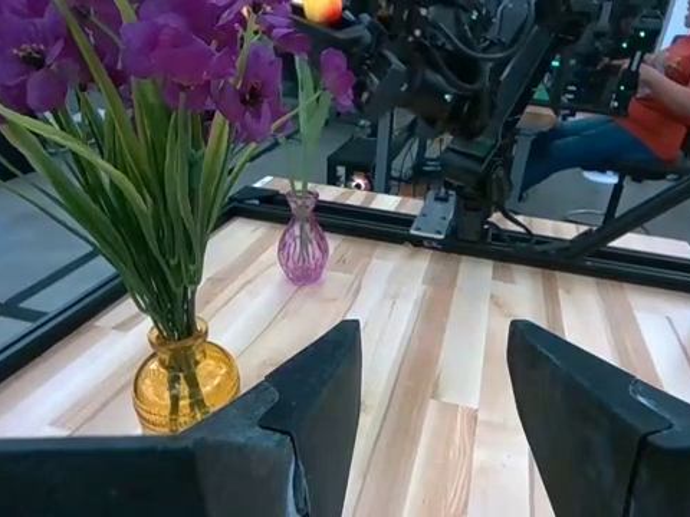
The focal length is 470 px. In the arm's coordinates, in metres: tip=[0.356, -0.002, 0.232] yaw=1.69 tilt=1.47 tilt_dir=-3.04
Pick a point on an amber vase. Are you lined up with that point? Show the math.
Amber vase: pixel (189, 379)
Going straight down, the gripper lands: below the picture
Offset right in the picture: about -0.122 m
Offset up in the picture: about 0.136 m
Picture right, in the arm's axes = (cos(yaw), sin(yaw)) = (cos(1.69), sin(1.69)) = (-0.119, 0.993)
Picture up, in the arm's axes = (-sin(yaw), cos(yaw)) = (-0.993, -0.119)
Move = offset right * picture right + offset up * picture up = -0.122 * (-0.119, 0.993) + 0.136 * (-0.993, -0.119) = (-0.121, -0.137) m
Goal = tip + move = (0.356, -0.002) + (-0.121, -0.137) = (0.235, -0.139) m
Length of the move = sqrt((-0.121)^2 + (-0.137)^2) = 0.183 m
Lined up (within 0.02 m)? 0.183 >= 0.02, so no
